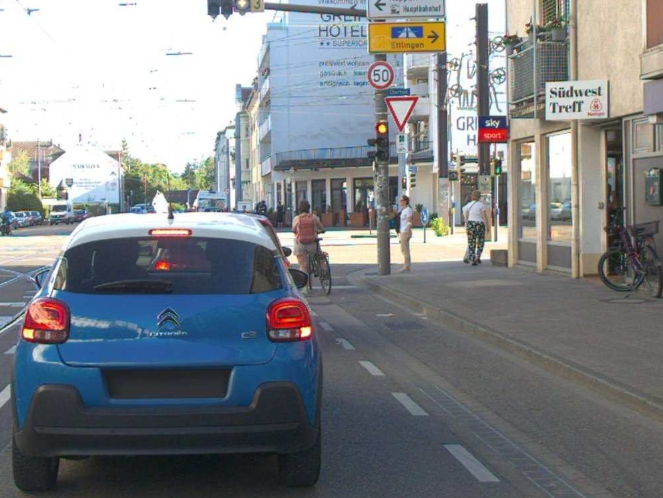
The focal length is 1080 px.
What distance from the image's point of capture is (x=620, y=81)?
17.3m

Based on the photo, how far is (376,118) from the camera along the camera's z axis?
244 ft

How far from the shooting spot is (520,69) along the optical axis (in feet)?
67.9

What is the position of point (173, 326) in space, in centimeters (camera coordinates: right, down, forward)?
(-81, 38, 557)

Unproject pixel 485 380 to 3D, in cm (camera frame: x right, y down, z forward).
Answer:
(138, 112, 980)

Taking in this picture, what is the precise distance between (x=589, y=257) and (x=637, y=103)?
132 inches

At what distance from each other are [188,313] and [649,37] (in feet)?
35.9

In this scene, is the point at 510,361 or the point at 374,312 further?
the point at 374,312

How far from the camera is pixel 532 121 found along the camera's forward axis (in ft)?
71.8

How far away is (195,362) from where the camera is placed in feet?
18.1

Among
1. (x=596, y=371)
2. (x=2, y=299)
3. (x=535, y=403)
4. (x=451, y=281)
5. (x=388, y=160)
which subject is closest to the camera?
(x=535, y=403)

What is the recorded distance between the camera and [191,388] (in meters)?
5.49

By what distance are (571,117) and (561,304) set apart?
4.17m

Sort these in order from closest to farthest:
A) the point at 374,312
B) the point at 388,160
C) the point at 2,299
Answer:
the point at 374,312 → the point at 2,299 → the point at 388,160

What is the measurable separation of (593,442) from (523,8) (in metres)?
16.3

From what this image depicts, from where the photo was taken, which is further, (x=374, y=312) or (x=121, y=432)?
(x=374, y=312)

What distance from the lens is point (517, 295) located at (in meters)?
16.4

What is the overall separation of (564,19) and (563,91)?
2.61 meters

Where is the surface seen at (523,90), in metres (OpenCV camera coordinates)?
(3.62, -2.85, 20.48)

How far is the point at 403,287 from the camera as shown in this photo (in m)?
18.9

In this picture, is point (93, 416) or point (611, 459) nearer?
point (93, 416)

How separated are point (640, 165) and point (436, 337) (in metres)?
5.71

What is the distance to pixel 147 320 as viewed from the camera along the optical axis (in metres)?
5.52
